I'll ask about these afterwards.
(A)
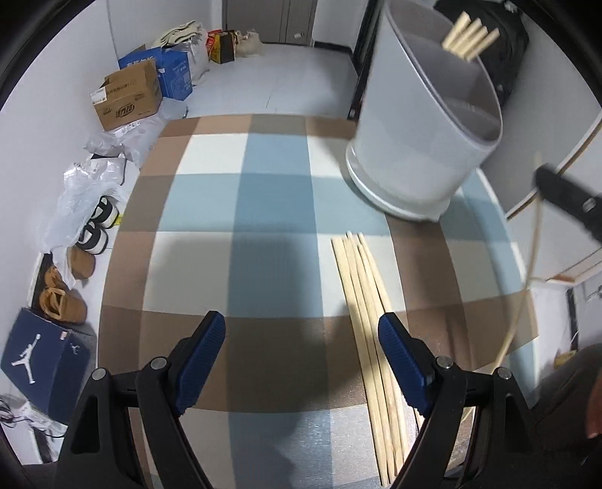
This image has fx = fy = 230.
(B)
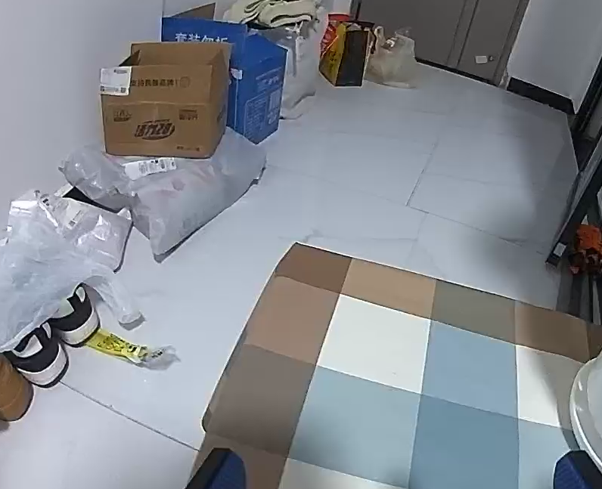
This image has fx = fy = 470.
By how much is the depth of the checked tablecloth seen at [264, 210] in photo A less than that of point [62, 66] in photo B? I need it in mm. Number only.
677
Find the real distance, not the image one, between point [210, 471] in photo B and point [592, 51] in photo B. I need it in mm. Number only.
2497
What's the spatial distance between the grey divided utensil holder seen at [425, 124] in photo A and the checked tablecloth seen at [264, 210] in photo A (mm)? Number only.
134
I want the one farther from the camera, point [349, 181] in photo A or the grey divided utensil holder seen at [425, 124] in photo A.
point [349, 181] in photo A
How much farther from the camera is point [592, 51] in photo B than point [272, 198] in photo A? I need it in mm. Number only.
1677
